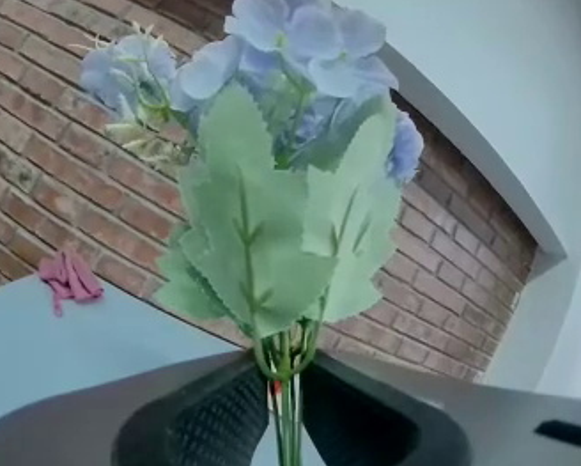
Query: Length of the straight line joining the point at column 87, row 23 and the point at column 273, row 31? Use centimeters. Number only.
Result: 63.9
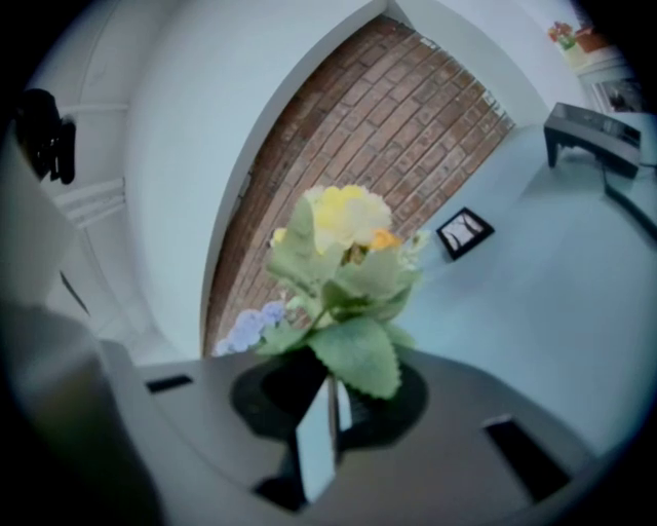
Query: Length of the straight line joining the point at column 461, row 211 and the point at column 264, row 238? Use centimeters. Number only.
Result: 77.7
